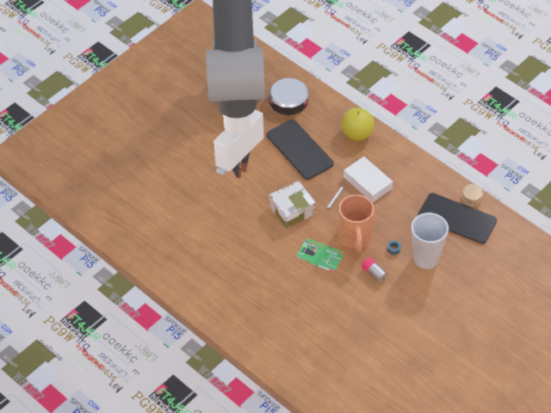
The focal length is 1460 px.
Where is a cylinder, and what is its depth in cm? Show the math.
Location: (472, 194)
Edges: (470, 206), (474, 184)
Span in the image = √((474 - 470)² + (206 - 184)²) = 22 px
Actual span ≈ 4.8 cm
Distance = focal length · actual span / span in the image = 1460 · 4.8 / 22 = 318.5 cm
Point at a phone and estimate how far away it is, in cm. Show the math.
Location: (461, 218)
Edges: (423, 204), (491, 231)
Span in the image = √((491 - 423)² + (231 - 204)²) = 73 px
Actual span ≈ 15.1 cm
Distance = focal length · actual span / span in the image = 1460 · 15.1 / 73 = 302.0 cm
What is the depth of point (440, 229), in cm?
290.2
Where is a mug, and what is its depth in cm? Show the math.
Location: (355, 221)
Edges: (355, 194), (355, 249)
Span in the image = 249 - 194 = 55 px
Actual span ≈ 11.1 cm
Distance = focal length · actual span / span in the image = 1460 · 11.1 / 55 = 294.7 cm
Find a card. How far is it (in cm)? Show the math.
Location: (320, 255)
Edges: (301, 247), (339, 262)
Span in the image = √((339 - 301)² + (262 - 247)²) = 41 px
Actual span ≈ 8.3 cm
Distance = focal length · actual span / span in the image = 1460 · 8.3 / 41 = 295.6 cm
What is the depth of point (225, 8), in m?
2.522
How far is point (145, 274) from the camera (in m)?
2.936
